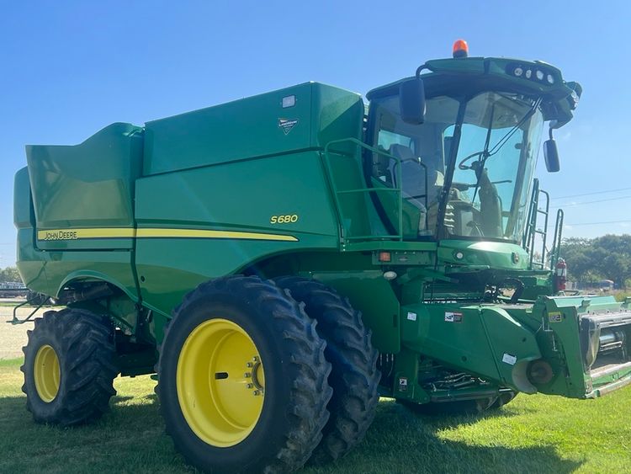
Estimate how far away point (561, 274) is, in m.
5.977
